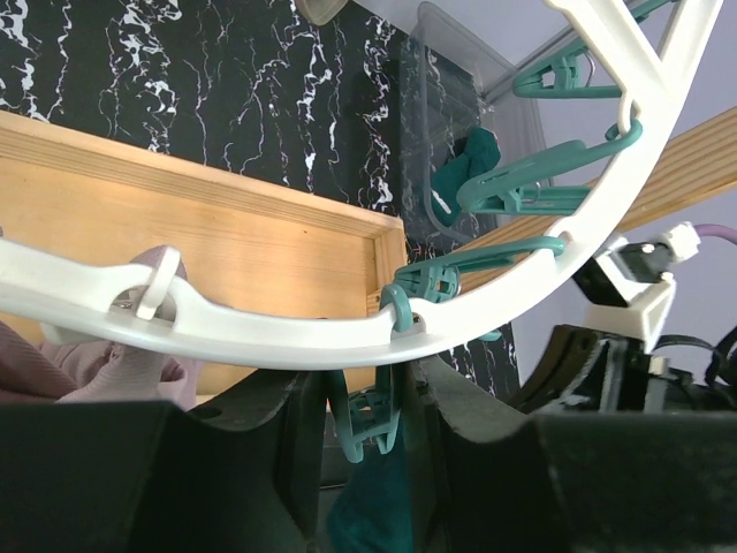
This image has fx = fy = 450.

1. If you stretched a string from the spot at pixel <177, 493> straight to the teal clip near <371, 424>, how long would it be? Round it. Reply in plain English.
Close to 0.11 metres.
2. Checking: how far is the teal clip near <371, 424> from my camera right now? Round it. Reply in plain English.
I'd say 0.14 metres.
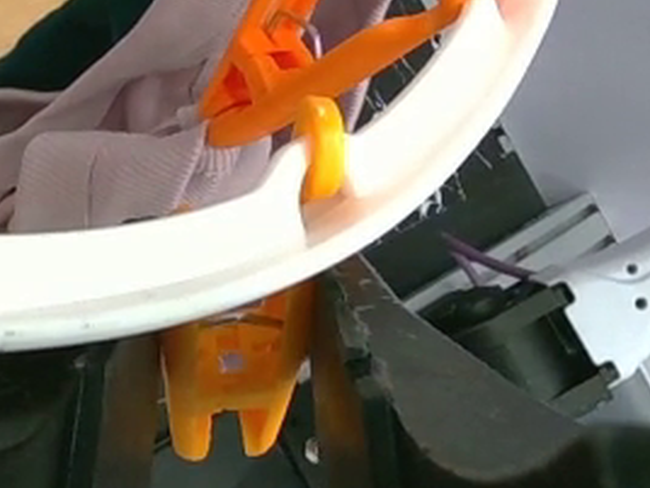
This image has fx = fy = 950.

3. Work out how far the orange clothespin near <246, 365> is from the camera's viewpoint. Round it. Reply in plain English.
It's 0.14 metres away.
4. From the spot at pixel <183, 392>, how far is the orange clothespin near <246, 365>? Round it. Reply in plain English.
roughly 0.01 metres
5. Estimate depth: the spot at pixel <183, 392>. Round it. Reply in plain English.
It's roughly 0.14 metres from the lens.
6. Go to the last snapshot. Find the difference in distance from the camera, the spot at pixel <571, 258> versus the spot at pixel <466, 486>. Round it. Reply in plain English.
0.75 metres behind.
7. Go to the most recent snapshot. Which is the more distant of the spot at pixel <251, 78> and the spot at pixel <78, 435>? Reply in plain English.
The spot at pixel <251, 78>, it's more distant.
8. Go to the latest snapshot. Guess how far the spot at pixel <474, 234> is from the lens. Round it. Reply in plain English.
Roughly 0.75 metres.
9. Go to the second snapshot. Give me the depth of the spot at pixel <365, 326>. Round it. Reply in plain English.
Roughly 0.11 metres from the viewpoint.
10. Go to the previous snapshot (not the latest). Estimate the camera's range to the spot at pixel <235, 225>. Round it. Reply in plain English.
Roughly 0.50 metres from the viewpoint.
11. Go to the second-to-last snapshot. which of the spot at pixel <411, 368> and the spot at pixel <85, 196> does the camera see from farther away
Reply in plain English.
The spot at pixel <85, 196> is further.
